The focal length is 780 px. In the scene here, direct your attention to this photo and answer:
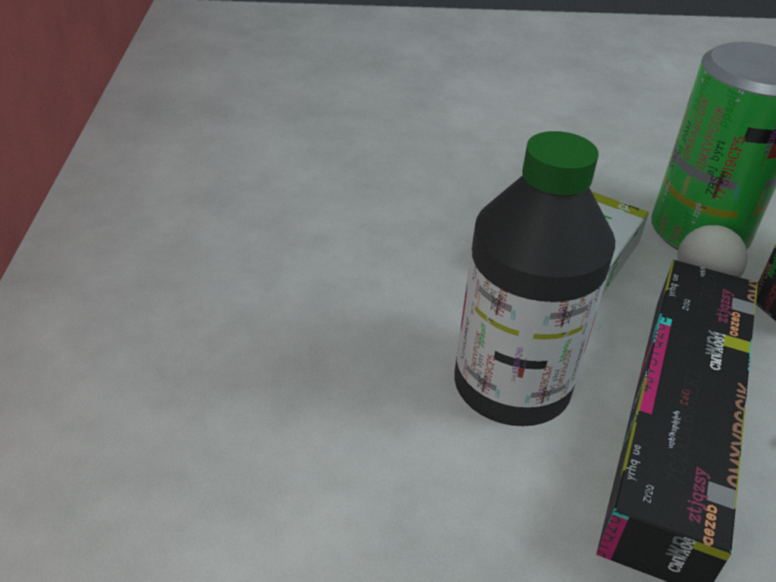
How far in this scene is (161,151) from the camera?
57.9 centimetres

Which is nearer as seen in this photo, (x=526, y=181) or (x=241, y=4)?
(x=526, y=181)

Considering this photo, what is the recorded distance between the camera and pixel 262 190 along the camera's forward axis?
1.790 ft

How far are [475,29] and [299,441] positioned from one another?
1.740 feet

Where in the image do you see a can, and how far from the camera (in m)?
(723, 147), 0.454 m

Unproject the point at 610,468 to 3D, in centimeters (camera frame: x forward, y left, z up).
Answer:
(37.8, -10.8, -8.6)

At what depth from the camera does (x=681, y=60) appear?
2.420ft

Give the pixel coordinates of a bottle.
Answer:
[534, 286]

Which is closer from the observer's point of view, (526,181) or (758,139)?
(526,181)

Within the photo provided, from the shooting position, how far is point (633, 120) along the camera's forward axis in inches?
25.38

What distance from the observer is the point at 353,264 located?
19.20 inches

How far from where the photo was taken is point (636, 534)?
32.3 centimetres

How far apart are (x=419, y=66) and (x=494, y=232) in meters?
0.41

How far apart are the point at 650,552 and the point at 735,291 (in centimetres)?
17.0

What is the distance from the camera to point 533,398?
382 millimetres

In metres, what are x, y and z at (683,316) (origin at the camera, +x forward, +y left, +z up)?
(0.411, -0.156, -0.013)

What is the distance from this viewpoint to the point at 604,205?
1.650ft

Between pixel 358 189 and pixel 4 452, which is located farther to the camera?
pixel 358 189

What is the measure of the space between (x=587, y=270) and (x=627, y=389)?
0.371ft
